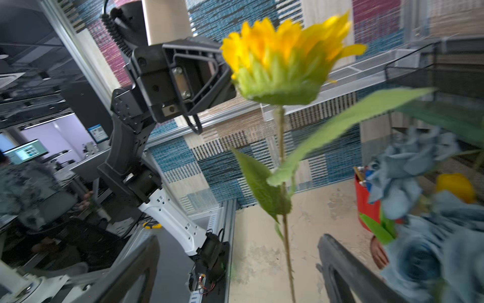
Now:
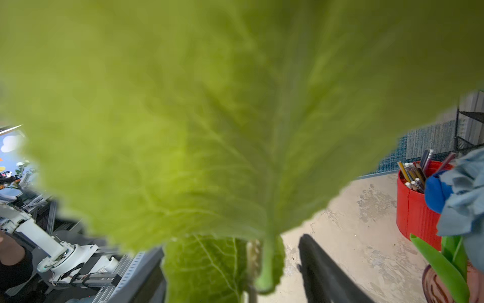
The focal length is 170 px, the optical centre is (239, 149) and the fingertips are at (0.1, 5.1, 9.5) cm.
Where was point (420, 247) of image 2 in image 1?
[367, 221]
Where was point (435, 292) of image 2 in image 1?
[379, 254]
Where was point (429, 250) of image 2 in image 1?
[372, 222]
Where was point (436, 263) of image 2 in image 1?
[377, 230]
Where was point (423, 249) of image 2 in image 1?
[369, 223]
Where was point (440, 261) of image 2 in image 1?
[379, 229]
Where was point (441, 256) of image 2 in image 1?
[380, 226]
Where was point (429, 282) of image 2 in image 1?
[375, 249]
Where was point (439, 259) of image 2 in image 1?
[378, 228]
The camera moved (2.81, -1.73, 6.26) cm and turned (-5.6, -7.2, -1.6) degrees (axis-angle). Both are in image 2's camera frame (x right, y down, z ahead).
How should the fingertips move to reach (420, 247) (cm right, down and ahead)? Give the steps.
Match in image 1: (367, 221)
Lens distortion: small
With the camera's turn undone = (367, 221) rotated by (5.6, 7.2, 1.6) degrees = (396, 213)
Parallax in y = 213 - 247 = -34 px
Pixels from centre = 213 - 149 = 64 px
Depth = (focal length * move down - pixels from centre * move ahead) / parallax = (170 * (-1.73) - 64 * 6.26) / (-34) = (-294.1 - 400.64) / (-34) = -694.74 / (-34) = 20.4 cm
Right of the camera ≈ 21.7 cm
Down from the camera ≈ 10.9 cm
Offset = (right, down, depth) - fingertips = (21.7, 10.9, 20.4) - (0.1, 5.1, 9.5) = (21.6, 5.8, 10.9) cm
Would closing now pinch that exact spot? no
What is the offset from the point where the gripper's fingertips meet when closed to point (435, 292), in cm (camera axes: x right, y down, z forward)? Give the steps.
Match in image 1: (379, 254)
Lens distortion: small
With the camera's turn undone = (379, 254) rotated by (5.6, 7.2, 1.6) degrees = (406, 247)
Parallax in y = 247 - 292 = -45 px
Pixels from centre = 247 - 149 = 98 px
Depth = (focal length * move down - pixels from centre * move ahead) / parallax = (170 * (-1.73) - 98 * 6.26) / (-45) = (-294.1 - 613.48) / (-45) = -907.58 / (-45) = 20.2 cm
Right of the camera ≈ 23.3 cm
Down from the camera ≈ 15.8 cm
Offset = (right, down, depth) - fingertips = (23.3, 15.8, 20.2) - (0.1, 5.1, 9.5) = (23.2, 10.7, 10.7) cm
Would closing now pinch that exact spot? no
